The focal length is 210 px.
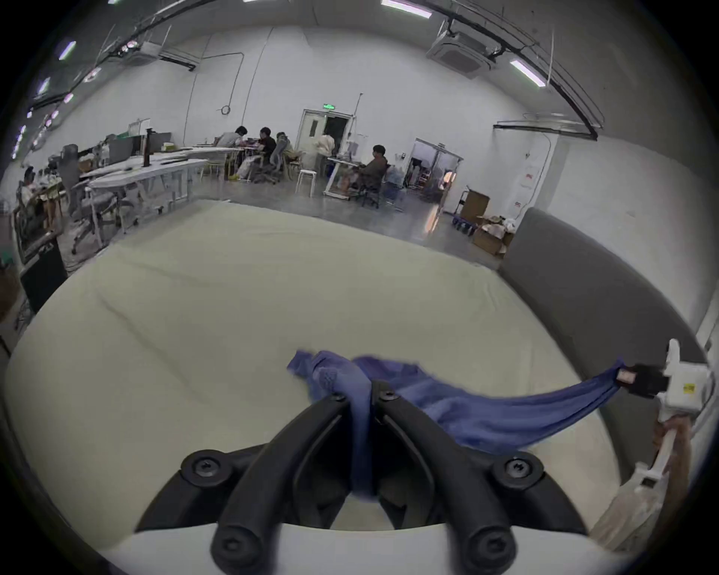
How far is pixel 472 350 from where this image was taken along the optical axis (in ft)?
1.77

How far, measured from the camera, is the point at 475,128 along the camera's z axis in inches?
195.57

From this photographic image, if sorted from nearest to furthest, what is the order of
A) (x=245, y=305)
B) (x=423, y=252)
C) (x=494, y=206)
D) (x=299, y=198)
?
1. (x=245, y=305)
2. (x=423, y=252)
3. (x=299, y=198)
4. (x=494, y=206)

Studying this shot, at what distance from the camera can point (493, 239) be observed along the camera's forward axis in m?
3.87

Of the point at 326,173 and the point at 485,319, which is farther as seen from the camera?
the point at 326,173

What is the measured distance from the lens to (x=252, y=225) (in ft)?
2.74

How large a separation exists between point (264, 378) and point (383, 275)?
53.9 centimetres

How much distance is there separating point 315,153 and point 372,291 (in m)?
6.58

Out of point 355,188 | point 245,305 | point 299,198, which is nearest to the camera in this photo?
point 245,305

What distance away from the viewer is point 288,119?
4880mm

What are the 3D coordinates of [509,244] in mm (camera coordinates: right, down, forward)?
(3234, -952, 3838)

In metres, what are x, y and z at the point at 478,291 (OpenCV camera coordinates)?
(0.550, 0.014, 0.897)

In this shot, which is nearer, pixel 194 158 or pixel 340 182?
pixel 194 158

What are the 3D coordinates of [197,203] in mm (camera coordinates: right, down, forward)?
(-928, -488, 930)

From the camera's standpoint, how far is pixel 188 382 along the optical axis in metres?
0.27

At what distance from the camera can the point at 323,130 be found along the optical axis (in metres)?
5.19

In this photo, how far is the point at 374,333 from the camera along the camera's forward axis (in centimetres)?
50.5

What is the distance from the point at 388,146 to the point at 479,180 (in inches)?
130.97

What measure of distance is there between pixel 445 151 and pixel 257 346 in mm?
7411

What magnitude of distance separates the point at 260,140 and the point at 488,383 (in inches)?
197.35

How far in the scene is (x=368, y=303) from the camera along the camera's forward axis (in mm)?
602

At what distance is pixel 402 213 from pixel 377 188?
3.069 feet

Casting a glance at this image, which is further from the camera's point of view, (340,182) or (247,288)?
(340,182)
